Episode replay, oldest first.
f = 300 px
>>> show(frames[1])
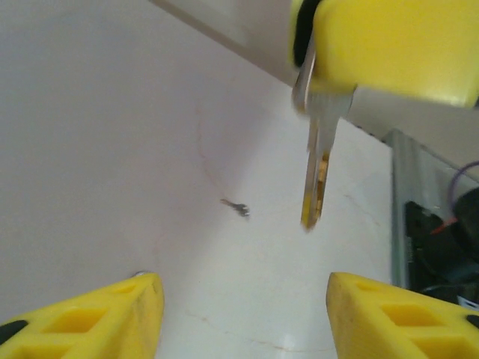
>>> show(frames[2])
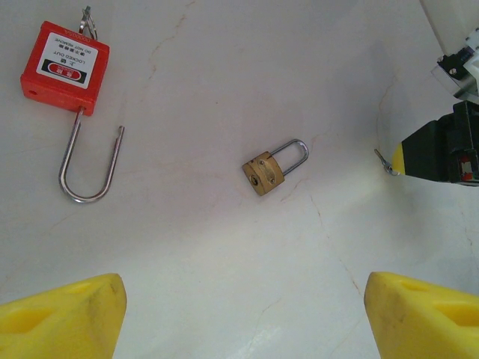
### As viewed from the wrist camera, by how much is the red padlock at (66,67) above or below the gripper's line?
up by 5.6 cm

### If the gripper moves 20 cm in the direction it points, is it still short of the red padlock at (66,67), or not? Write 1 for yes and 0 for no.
0

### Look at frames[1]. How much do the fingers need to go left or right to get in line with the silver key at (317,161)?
right by 1.8 cm

